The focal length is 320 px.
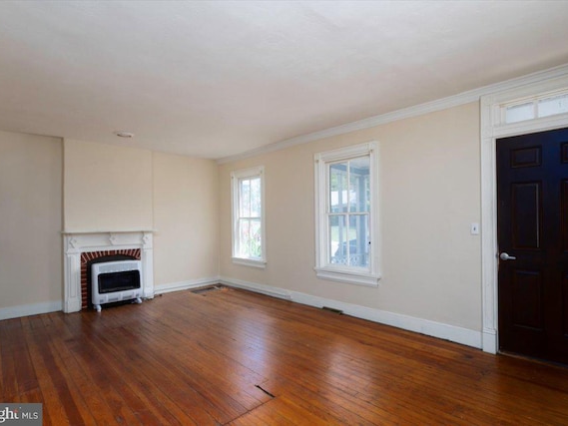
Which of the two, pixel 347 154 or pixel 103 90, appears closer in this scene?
pixel 103 90

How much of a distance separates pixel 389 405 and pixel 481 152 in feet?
8.17

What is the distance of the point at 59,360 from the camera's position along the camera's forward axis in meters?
3.10

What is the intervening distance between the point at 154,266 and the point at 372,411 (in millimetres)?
4704

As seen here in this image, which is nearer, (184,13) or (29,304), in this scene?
(184,13)

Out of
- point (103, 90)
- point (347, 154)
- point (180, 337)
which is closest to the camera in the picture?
point (103, 90)

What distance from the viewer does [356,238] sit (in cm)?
433

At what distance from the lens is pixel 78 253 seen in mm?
4941

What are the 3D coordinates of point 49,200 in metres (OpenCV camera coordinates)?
(-3.47, -0.19, 4.83)

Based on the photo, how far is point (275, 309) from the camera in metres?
4.69

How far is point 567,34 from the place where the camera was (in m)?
2.17

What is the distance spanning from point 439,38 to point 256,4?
1318mm

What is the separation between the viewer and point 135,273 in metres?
5.27

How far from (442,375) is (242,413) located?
1675mm

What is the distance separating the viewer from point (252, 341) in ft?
11.5

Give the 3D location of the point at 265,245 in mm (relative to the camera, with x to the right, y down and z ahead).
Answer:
(-327, 580, 5625)

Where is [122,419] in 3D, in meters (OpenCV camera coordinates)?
(-1.08, 1.38, 2.16)

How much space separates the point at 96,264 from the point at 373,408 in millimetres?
4441

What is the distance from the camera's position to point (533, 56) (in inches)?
97.7

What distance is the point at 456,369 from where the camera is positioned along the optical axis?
8.96 ft

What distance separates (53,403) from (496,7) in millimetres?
4002

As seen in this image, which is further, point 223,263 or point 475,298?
point 223,263

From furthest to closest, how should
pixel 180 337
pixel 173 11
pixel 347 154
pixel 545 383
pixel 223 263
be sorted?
pixel 223 263 → pixel 347 154 → pixel 180 337 → pixel 545 383 → pixel 173 11
